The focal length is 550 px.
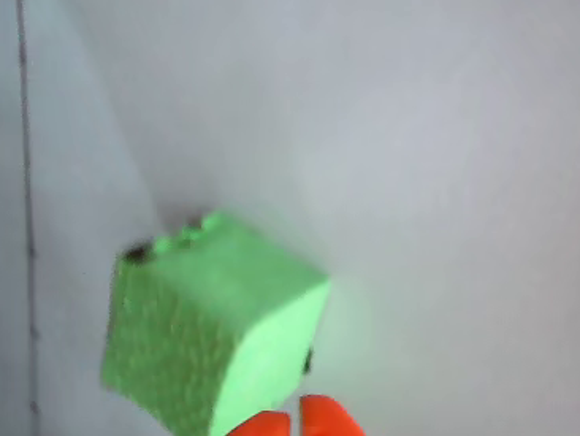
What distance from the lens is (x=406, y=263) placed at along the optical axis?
10.5cm

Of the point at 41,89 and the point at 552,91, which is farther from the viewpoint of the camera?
the point at 41,89

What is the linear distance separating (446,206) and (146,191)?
0.077m

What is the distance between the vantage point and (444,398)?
0.110 metres

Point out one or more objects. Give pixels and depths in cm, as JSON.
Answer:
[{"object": "tabletop", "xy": [492, 110], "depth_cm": 8.9}, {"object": "colored block", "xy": [208, 328], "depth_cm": 9.5}]

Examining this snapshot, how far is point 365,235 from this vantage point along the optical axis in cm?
10.8

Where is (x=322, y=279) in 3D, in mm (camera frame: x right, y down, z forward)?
(7, 13, 113)

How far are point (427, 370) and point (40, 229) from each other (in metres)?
0.124

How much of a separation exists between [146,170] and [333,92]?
57mm

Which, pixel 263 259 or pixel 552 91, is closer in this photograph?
pixel 552 91

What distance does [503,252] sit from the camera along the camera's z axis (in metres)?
0.095

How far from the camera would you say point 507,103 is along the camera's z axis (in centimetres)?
8.7

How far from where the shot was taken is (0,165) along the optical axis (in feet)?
0.571

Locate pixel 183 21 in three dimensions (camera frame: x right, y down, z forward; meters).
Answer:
(-0.024, -0.043, 0.118)

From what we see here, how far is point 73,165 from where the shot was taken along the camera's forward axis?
15.4cm

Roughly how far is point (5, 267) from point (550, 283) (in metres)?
0.171

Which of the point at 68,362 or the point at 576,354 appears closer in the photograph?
the point at 576,354

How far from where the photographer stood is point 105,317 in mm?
165
